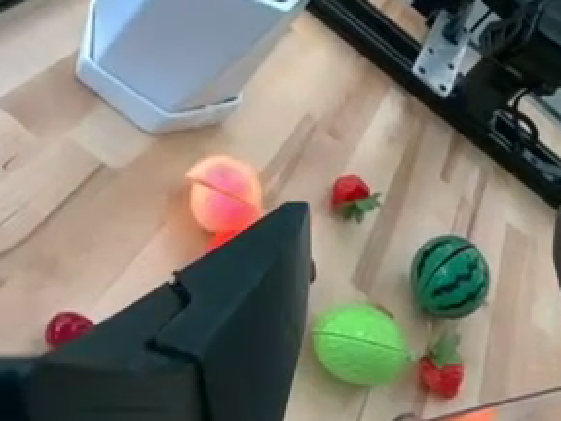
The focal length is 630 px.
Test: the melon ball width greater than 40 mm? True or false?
True.
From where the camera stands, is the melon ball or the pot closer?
The closer one is the pot.
